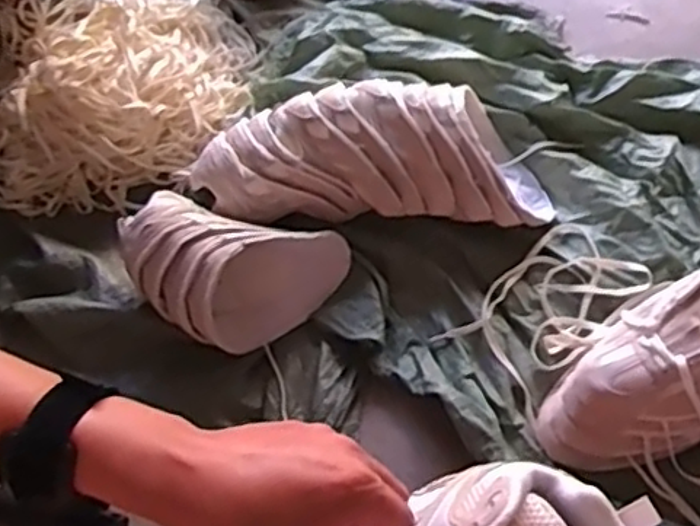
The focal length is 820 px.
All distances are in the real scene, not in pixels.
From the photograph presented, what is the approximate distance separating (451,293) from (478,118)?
0.255 m

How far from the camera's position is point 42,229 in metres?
1.157

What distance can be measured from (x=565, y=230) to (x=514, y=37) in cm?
32.4

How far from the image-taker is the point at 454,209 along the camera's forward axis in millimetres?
1087

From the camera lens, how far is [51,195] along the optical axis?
3.840ft

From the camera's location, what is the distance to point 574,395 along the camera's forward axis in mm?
924

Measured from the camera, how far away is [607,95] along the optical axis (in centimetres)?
117.3

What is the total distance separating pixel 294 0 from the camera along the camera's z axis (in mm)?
1364

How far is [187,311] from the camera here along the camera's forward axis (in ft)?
3.281

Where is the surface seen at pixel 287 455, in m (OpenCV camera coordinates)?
(-0.031, 0.095, 0.405)

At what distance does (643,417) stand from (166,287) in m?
0.577

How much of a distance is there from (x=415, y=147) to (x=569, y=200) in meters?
0.232

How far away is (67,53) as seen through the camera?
3.639 ft

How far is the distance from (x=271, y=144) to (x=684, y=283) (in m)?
0.531

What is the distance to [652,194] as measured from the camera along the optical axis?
3.592ft

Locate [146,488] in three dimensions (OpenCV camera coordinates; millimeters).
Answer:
(-94, 104, 379)

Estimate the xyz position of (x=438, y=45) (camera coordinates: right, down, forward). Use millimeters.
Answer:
(130, -318, 1186)

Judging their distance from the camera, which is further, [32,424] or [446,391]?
[446,391]

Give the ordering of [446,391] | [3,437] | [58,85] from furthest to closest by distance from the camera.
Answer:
1. [58,85]
2. [446,391]
3. [3,437]

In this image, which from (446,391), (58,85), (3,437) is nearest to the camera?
(3,437)

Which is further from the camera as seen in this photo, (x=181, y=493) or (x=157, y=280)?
(x=157, y=280)

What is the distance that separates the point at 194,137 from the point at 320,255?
298 mm

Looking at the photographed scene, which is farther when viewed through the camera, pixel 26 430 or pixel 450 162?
pixel 450 162
